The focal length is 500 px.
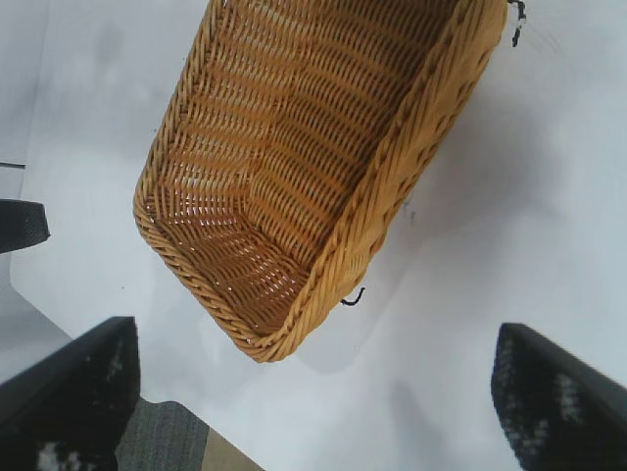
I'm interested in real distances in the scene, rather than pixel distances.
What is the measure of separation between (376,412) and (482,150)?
192mm

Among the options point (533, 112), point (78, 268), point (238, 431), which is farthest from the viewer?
point (78, 268)

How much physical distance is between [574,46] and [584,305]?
145mm

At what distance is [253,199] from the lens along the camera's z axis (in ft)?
1.39

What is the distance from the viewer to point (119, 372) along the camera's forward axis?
10.8 cm

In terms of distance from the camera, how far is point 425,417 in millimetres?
331

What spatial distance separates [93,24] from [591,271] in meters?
0.58

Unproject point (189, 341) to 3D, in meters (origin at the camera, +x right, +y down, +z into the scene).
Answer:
(-0.122, 0.110, 0.474)

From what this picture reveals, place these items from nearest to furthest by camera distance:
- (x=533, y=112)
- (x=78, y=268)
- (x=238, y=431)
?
(x=533, y=112) < (x=238, y=431) < (x=78, y=268)

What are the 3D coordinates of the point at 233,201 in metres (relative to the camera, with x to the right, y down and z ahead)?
(-0.073, -0.020, 0.430)

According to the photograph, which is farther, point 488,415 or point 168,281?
point 168,281

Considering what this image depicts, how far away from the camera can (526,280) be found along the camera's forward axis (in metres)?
0.30

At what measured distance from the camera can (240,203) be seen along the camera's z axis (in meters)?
0.43

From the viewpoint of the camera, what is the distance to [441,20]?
0.32 metres

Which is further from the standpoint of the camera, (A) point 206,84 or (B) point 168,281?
(B) point 168,281

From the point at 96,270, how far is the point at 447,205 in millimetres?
429

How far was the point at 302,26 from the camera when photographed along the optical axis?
14.89 inches

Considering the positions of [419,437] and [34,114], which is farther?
[34,114]

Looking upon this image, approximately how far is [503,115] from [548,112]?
25 mm

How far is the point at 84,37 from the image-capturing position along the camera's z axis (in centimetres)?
59.9

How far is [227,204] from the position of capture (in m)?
0.43

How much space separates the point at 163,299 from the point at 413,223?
283 mm

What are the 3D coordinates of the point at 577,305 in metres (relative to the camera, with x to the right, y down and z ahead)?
(0.144, 0.045, 0.282)
